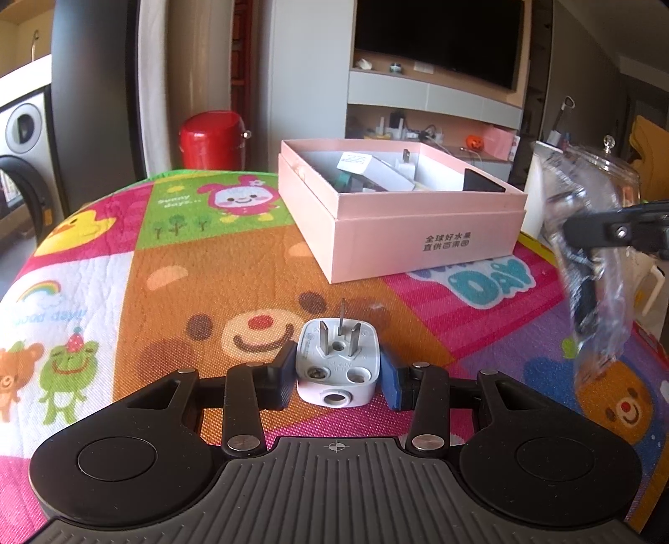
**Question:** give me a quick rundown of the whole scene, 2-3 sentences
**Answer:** A black gripper is at a table covered with a colorful cartoon-animal mat, with a white plug adapter between its fingers. A pink box with some items inside sits behind it. The background is a home interior with a wall-mounted TV, a red bin and a front-loading washer.

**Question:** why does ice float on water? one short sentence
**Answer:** Ice floats because it is less dense than liquid water.

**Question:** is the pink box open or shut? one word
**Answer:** Open

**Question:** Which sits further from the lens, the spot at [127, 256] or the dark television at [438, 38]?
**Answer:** The dark television at [438, 38] sits farther back.

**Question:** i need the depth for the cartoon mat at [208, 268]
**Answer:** About 23.3cm from the camera.

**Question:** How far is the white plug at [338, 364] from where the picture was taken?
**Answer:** 12.8cm, roughly.

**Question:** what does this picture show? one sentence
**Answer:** A gripper's view of a white plug adapter on a cartoon-covered table, with a pink box behind it in a home.

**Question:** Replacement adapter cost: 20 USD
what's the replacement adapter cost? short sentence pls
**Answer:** The replacement adapter costs 20 USD.

